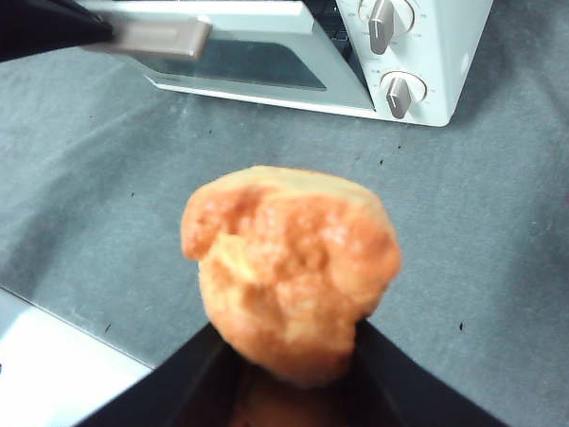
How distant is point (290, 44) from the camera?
32.6 centimetres

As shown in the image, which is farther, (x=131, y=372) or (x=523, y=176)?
(x=131, y=372)

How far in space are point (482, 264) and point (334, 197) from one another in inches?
11.51

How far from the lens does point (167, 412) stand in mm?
70

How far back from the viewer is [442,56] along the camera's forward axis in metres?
0.29

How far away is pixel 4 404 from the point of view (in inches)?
18.63

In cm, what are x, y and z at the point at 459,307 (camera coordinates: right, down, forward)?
(13.7, 7.3, 33.5)

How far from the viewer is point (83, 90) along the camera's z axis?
0.66 metres

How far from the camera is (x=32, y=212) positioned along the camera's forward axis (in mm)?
587

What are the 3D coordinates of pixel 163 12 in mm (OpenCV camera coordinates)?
(-93, -154, 329)

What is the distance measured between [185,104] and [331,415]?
0.52m

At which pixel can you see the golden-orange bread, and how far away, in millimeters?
(293, 261), 85 millimeters

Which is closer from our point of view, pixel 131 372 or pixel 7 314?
pixel 131 372

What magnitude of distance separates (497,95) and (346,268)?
0.38 metres

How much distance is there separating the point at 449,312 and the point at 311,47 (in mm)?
232

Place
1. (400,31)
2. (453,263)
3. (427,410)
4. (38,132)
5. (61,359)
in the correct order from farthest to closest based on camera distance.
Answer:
(38,132), (61,359), (453,263), (400,31), (427,410)

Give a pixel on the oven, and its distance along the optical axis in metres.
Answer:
[448, 44], 0.294 metres

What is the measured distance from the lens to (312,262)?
0.281 ft

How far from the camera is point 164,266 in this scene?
1.528 feet
